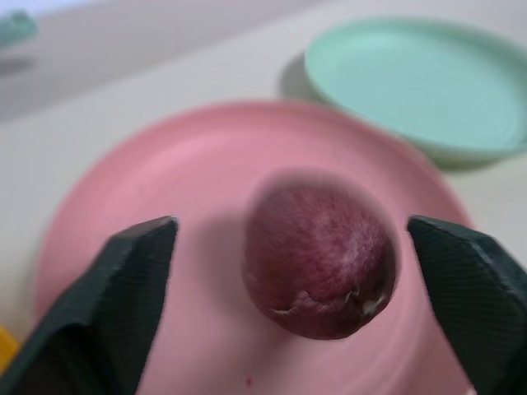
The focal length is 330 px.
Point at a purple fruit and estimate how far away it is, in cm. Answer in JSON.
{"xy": [320, 253], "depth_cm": 9.6}
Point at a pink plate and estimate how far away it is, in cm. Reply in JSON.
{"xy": [132, 215], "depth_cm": 17.8}
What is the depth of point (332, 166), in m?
0.204
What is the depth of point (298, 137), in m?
0.217
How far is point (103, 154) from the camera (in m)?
0.217
